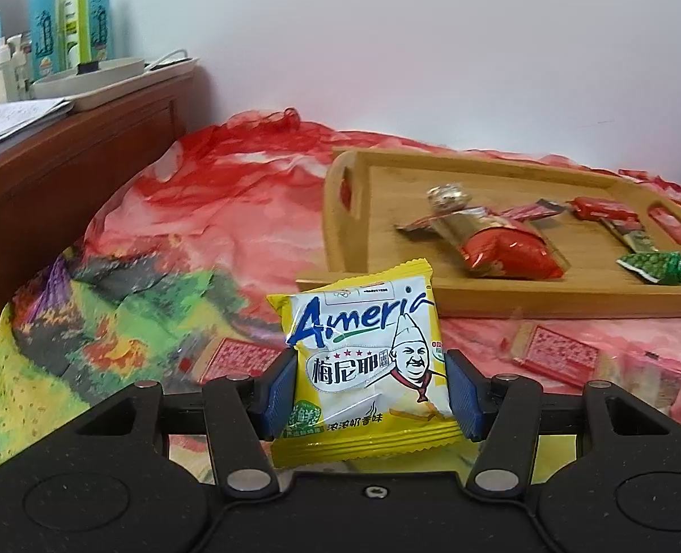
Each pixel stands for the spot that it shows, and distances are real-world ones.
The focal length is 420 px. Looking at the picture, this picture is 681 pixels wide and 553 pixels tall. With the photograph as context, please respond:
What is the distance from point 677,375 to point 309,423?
0.685 ft

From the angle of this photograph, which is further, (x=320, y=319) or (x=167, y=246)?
(x=167, y=246)

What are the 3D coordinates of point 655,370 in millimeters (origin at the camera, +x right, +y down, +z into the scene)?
(178, 57, 188)

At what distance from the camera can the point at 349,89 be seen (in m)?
0.64

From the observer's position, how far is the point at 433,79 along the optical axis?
1.985 ft

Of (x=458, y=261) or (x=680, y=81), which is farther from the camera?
(x=680, y=81)

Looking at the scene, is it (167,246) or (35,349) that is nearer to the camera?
(35,349)

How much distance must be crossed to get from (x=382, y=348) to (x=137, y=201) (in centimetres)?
37.8

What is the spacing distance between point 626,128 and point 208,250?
0.69 metres

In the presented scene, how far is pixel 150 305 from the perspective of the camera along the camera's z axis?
10.66 inches

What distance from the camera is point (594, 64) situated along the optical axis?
535mm

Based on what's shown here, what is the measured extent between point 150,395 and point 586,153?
2.463 ft

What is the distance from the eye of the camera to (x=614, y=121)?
0.58 m

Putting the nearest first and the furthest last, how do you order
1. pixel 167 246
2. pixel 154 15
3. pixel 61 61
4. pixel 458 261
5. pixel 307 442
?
pixel 307 442 < pixel 458 261 < pixel 167 246 < pixel 61 61 < pixel 154 15

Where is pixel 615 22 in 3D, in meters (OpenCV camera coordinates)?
(0.439, -0.411, 0.484)

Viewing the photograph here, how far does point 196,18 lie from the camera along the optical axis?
23.27 inches

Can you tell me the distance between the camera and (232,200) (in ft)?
1.25

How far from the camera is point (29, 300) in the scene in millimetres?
290

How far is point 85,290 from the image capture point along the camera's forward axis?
27.5 cm

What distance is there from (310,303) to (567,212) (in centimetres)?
32.6

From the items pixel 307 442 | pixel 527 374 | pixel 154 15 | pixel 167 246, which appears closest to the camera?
pixel 307 442

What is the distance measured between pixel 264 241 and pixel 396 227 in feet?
0.35

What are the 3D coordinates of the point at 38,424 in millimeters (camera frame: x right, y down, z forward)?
(-178, 88, 190)
